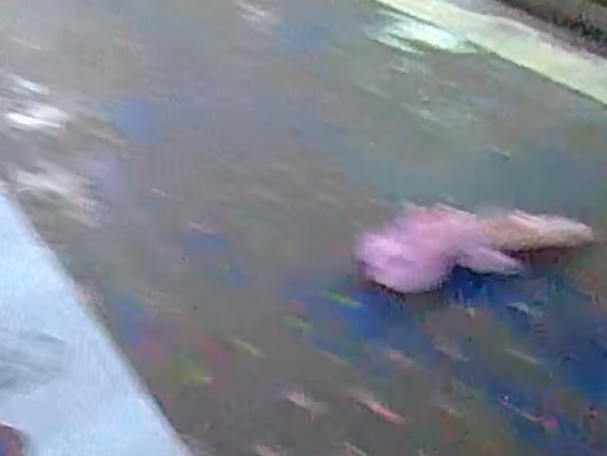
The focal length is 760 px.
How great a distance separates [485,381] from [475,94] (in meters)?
0.472

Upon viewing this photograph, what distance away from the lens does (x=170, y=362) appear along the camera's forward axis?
681mm

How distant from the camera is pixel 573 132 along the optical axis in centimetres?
107.3

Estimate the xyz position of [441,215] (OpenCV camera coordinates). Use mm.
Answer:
(143, -13, 806)

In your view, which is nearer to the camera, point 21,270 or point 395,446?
point 395,446

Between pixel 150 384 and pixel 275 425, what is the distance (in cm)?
11.4

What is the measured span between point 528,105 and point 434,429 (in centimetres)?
56.3

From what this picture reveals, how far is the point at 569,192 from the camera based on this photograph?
1082 millimetres

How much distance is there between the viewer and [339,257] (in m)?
0.803

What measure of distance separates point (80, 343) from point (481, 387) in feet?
1.183

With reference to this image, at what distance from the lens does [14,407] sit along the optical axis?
24.67 inches

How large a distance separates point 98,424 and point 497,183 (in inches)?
26.22

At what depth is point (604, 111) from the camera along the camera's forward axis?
1050 millimetres

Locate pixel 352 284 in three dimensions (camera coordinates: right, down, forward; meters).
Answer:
(0.048, 0.056, 0.763)

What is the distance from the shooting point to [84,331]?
70.3 centimetres

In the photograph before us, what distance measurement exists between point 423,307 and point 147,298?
0.892 ft

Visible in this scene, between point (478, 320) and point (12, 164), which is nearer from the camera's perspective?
point (478, 320)

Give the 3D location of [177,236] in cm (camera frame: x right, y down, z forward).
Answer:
(-13.8, 0.9, 82.3)

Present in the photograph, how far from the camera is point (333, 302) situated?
74.1cm

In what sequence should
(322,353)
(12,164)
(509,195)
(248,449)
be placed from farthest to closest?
1. (509,195)
2. (12,164)
3. (322,353)
4. (248,449)

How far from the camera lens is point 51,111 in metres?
1.022

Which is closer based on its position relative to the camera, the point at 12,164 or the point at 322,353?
the point at 322,353

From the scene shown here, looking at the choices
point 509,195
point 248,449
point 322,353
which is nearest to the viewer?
point 248,449
